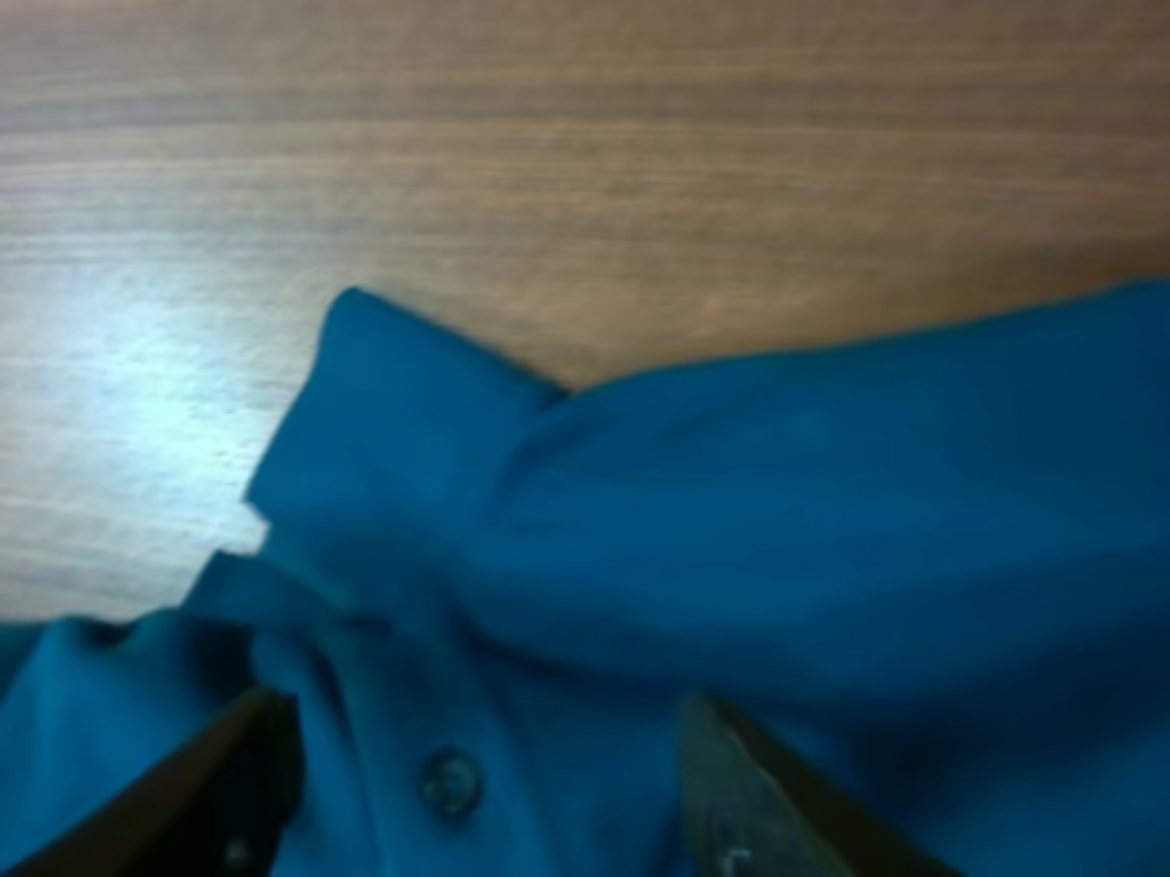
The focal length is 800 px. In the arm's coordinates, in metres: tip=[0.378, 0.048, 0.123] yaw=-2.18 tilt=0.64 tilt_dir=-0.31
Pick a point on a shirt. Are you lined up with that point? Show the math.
Shirt: at (915, 535)
Going straight down, the gripper lands at: (591, 639)
Offset right in the picture ≈ 0.082 m
Offset up in the picture ≈ 0.026 m
Picture right, in the arm's axes = (cos(yaw), sin(yaw)) = (cos(-2.18), sin(-2.18)) = (-0.572, -0.820)
Picture up, in the arm's axes = (-sin(yaw), cos(yaw)) = (0.820, -0.572)
Move = offset right × picture right + offset up × picture up = 0.082 × (-0.572, -0.820) + 0.026 × (0.820, -0.572) = (-0.026, -0.082) m
Target = tip + move = (0.378, 0.048) + (-0.026, -0.082) = (0.352, -0.034) m
Length of the move = √((-0.026)² + (-0.082)²) = 0.086 m
Lined up (within 0.02 m)? 0.086 ≥ 0.02, so no
